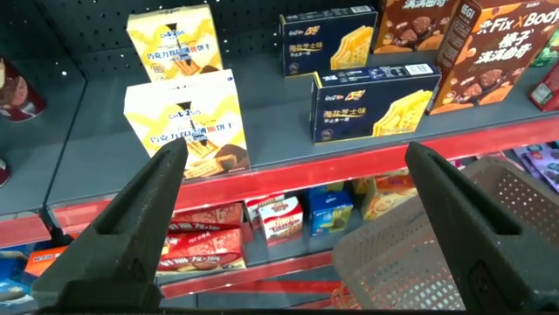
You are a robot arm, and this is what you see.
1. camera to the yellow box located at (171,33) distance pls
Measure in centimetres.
39.7 centimetres
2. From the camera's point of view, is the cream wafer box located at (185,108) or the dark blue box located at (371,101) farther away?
The dark blue box
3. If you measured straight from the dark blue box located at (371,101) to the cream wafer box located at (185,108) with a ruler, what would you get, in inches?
9.2 inches
